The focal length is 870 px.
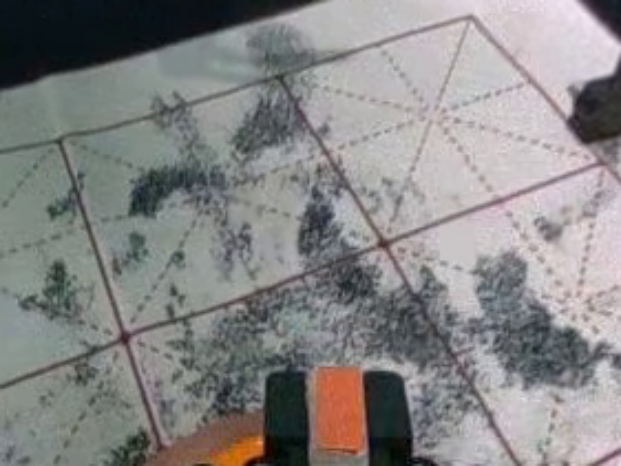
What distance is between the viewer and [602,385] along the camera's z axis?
29.1 centimetres

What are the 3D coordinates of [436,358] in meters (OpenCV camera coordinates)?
(0.042, 0.041, 0.297)

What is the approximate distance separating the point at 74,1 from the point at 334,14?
126mm

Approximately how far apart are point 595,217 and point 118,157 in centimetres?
18.7

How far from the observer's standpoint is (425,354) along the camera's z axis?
0.978 ft

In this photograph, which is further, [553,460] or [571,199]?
[571,199]

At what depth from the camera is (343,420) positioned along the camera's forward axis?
0.150 m

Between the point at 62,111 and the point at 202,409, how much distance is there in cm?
15.0

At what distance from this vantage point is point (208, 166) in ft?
1.139

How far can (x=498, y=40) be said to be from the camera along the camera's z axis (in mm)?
390

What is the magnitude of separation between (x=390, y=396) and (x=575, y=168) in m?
0.218

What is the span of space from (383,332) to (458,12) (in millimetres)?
175

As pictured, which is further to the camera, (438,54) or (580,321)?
(438,54)

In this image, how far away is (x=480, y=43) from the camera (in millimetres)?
389

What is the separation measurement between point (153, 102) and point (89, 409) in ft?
0.455

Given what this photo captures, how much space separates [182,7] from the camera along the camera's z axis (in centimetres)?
40.5

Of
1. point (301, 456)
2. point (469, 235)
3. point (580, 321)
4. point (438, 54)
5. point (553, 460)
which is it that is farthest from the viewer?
point (438, 54)

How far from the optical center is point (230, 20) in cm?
40.0

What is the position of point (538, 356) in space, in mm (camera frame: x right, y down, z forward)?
(75, 40, 298)

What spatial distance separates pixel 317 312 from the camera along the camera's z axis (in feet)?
1.009

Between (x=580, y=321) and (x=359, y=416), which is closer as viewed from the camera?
(x=359, y=416)

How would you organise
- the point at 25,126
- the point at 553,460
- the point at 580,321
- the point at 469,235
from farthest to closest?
the point at 25,126 → the point at 469,235 → the point at 580,321 → the point at 553,460

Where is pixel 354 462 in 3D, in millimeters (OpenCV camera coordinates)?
(7, 37, 148)
